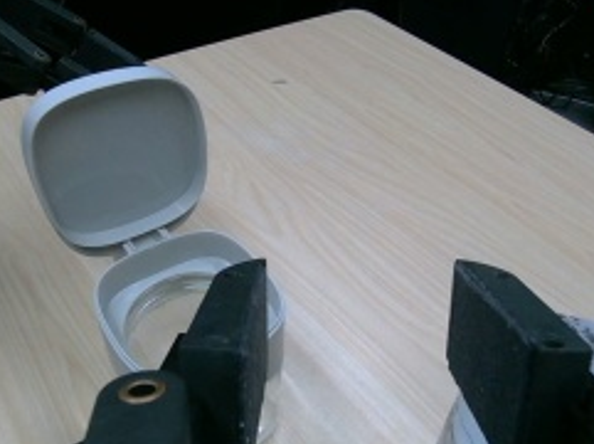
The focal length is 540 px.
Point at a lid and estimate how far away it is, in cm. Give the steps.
Position in the image: (114, 139)
Edges: (32, 183), (202, 126)
Size in pixels = sqrt((202 - 32)^2 + (183 - 126)^2) = 179 px
Actual size: about 7.3 cm
Distance = focal length * actual size / size in pixels = 540 * 7.3 / 179 = 22.0 cm
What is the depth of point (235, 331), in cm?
7.7
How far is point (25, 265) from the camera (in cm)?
36.7
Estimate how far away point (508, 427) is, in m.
0.078
